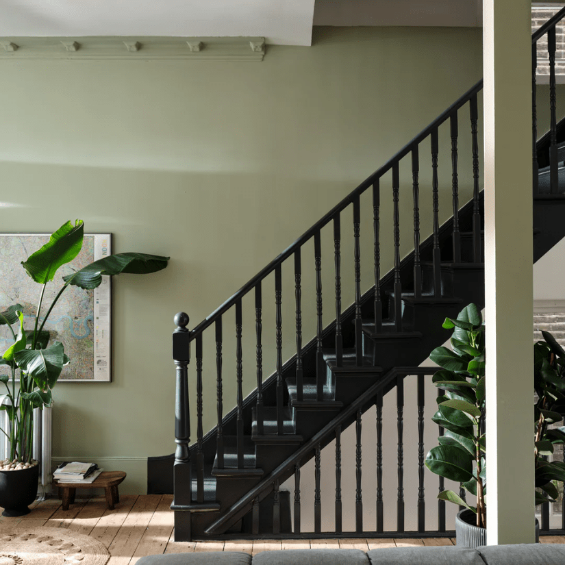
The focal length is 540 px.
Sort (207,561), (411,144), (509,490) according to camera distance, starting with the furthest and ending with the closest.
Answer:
(411,144), (509,490), (207,561)

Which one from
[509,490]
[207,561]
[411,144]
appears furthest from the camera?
[411,144]

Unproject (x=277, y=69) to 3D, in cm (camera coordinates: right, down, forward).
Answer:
(-4, -164, 417)

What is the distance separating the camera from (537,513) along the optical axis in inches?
151

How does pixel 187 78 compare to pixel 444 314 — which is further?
pixel 187 78

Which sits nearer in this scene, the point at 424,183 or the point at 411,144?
the point at 411,144

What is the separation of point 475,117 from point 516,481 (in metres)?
2.04

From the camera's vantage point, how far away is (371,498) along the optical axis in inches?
160

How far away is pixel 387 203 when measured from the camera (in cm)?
415

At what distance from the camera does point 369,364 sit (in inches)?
126

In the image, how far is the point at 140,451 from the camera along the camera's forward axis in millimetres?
4121

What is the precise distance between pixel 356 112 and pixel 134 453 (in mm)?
3109

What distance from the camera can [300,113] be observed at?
418 centimetres

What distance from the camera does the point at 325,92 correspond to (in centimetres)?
418

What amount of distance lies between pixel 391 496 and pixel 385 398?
0.74m

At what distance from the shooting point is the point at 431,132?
3.08 meters

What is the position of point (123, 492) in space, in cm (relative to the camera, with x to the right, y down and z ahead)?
(-119, 157, 407)

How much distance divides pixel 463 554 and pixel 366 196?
10.2 ft

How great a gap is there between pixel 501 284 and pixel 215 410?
8.85ft

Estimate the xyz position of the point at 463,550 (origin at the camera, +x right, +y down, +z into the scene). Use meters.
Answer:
(0.47, 0.70, 1.42)

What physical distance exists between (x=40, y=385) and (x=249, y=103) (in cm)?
250

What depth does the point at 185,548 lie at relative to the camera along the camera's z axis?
3029 mm

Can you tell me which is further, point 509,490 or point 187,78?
point 187,78
